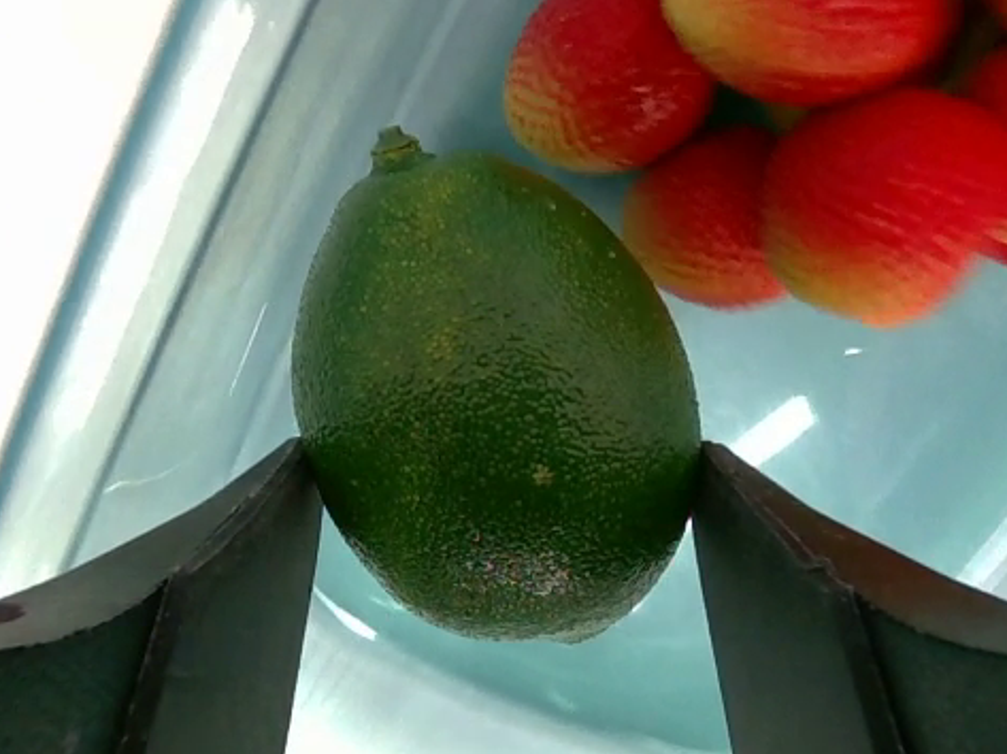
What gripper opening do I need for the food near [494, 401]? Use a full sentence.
A grasp on the food near [494, 401] requires a jaw opening of about 6.8 cm.
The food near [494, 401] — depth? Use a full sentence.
Seen from the camera, the food near [494, 401] lies at a depth of 11.8 cm.
